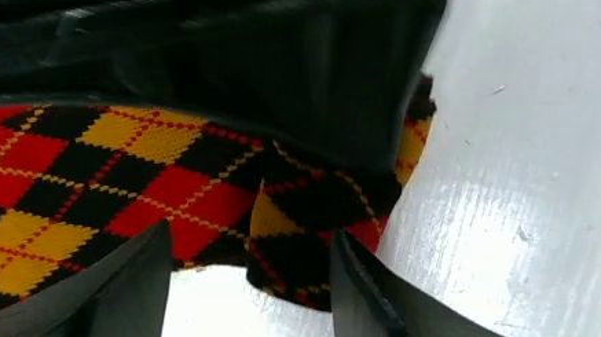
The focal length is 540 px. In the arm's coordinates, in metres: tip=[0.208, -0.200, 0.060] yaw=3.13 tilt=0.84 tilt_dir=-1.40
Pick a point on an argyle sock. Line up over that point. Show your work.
Argyle sock: at (0, 209)
Spot straight below the gripper: (262, 230)
Gap right in the picture ≈ -0.109 m
Gap up in the picture ≈ 0.000 m
Picture right, in the arm's axes = (cos(yaw), sin(yaw)) = (cos(3.13), sin(3.13)) = (-1.000, 0.012)
Picture up, in the arm's axes = (-sin(yaw), cos(yaw)) = (-0.012, -1.000)
Move = gap right × picture right + gap up × picture up = -0.109 × (-1.000, 0.012) + 0.000 × (-0.012, -1.000) = (0.109, -0.001) m
Target = tip + move = (0.208, -0.200) + (0.109, -0.001) = (0.317, -0.201) m
Length of the move = √(0.109² + (-0.001)²) = 0.109 m
Lined up before the move (within 0.02 m)? 0.109 ≥ 0.02, so no
